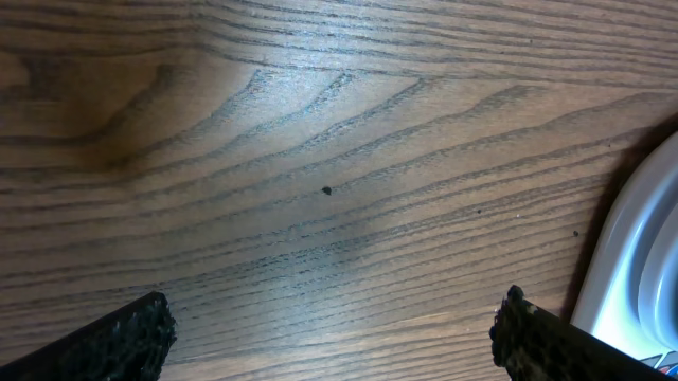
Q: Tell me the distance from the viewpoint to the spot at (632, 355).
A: The camera is 8.6 inches from the spot at (632, 355).
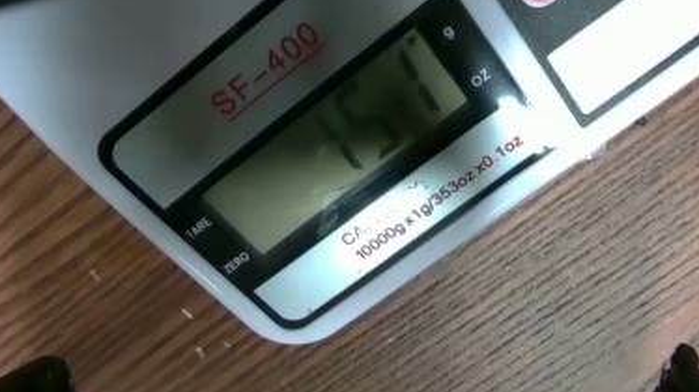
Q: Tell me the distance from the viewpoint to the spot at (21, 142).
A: The camera is 5.2 inches from the spot at (21, 142).
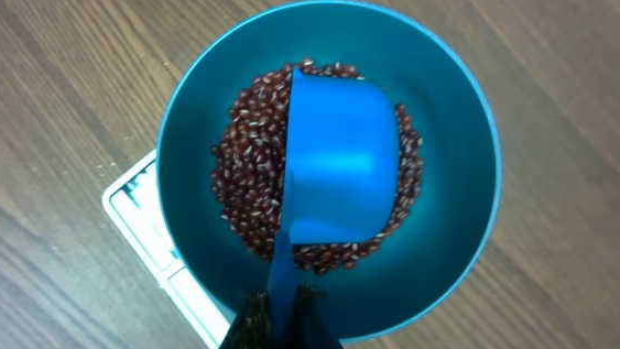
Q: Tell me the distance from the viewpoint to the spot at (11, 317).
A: The camera is 10.4 inches from the spot at (11, 317).
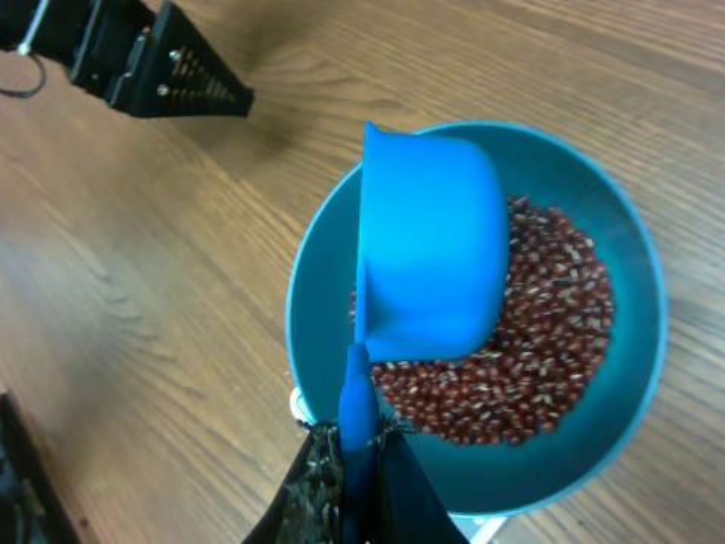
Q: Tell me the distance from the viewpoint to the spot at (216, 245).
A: The camera is 16.8 inches from the spot at (216, 245).
